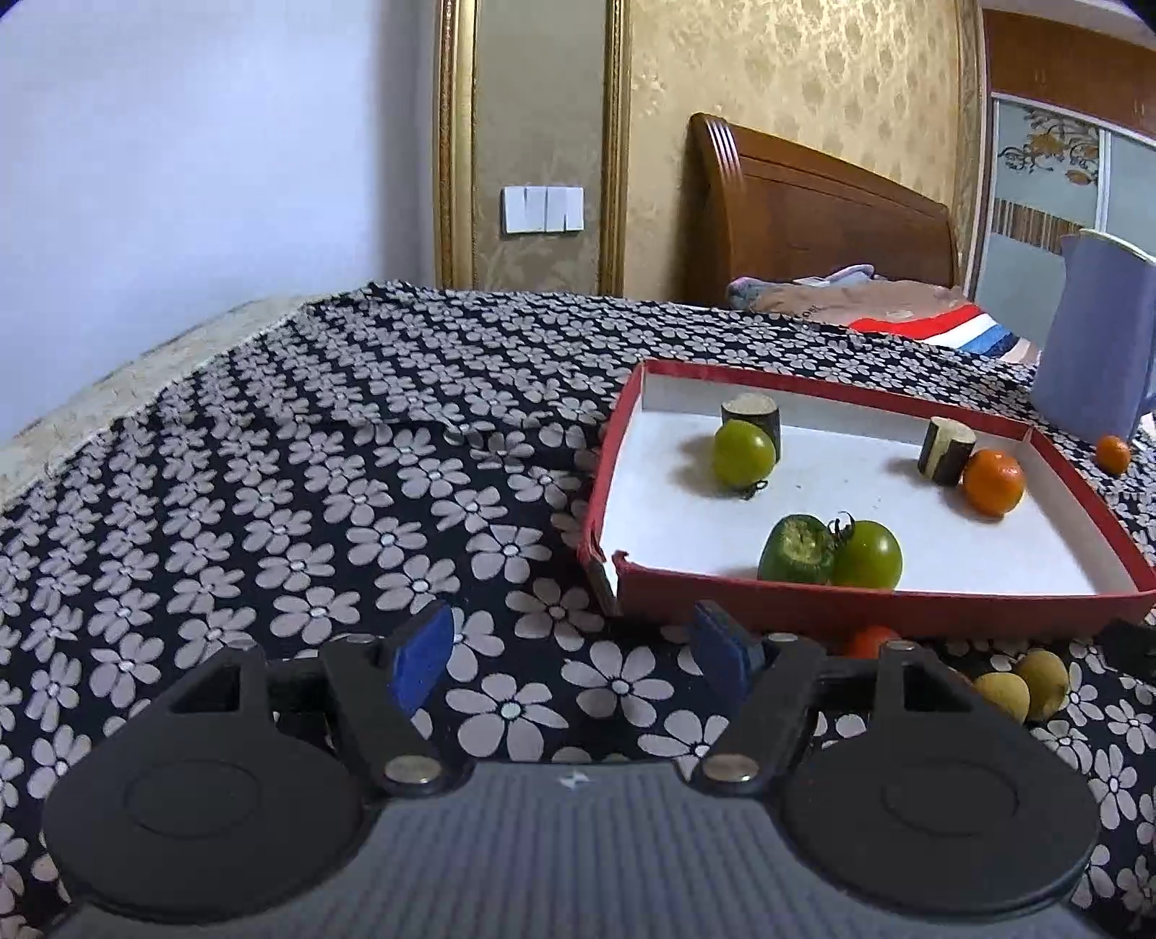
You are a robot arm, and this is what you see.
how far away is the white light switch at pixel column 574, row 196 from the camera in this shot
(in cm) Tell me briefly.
About 96.5 cm from the camera.

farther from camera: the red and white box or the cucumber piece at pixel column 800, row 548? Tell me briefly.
Looks like the red and white box.

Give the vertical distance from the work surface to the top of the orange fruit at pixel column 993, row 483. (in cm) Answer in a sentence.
Its top is 3.6 cm up.

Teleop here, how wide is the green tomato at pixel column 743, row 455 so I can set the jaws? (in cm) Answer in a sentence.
It measures about 3.4 cm.

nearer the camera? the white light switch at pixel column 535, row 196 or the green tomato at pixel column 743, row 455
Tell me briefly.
The green tomato.

